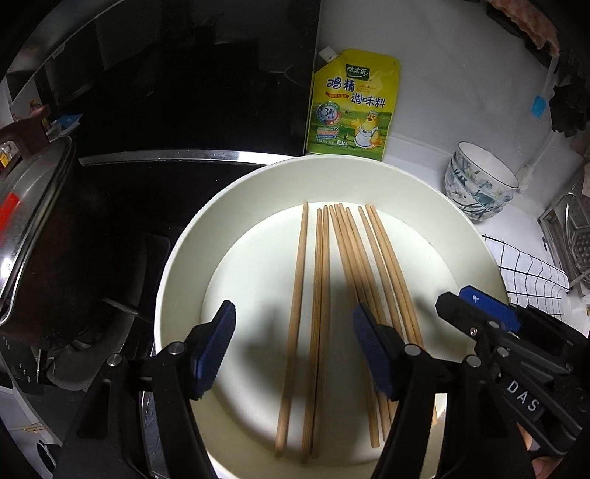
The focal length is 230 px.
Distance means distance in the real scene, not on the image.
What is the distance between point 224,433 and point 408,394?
130mm

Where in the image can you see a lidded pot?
(33, 206)

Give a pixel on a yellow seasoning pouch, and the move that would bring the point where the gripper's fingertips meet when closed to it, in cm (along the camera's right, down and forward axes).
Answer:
(354, 107), offset (8.7, -23.8, 14.4)

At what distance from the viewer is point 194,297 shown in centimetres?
16.4

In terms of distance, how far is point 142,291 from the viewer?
0.155 metres

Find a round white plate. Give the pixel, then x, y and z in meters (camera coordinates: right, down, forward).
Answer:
(369, 177), at (0.076, -0.071, 0.215)

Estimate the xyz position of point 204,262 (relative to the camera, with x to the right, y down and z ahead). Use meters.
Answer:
(-0.074, 0.013, 0.174)

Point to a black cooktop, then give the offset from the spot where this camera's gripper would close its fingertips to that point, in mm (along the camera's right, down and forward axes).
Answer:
[184,92], offset (-147, -242, 93)

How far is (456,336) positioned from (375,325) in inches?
6.40

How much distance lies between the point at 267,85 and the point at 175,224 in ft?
0.656

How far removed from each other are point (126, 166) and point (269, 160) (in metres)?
0.267

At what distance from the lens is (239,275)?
0.635 feet

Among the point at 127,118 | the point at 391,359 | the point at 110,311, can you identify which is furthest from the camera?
the point at 127,118

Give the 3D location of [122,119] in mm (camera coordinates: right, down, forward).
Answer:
(-291, -216, 252)

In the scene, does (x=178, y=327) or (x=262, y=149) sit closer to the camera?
(x=178, y=327)

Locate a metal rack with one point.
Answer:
(572, 236)

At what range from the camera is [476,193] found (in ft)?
0.749

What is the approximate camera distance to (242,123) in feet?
0.873

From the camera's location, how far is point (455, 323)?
0.359 ft

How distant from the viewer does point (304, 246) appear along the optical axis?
0.690 feet

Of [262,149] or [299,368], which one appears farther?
[262,149]

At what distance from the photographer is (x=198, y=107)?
0.801ft
